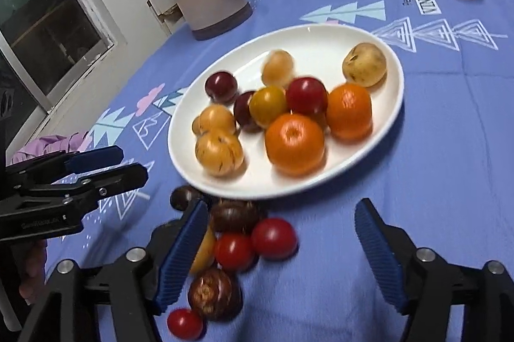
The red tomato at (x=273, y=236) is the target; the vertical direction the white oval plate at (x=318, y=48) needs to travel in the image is down.
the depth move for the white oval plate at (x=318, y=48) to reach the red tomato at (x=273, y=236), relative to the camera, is closer
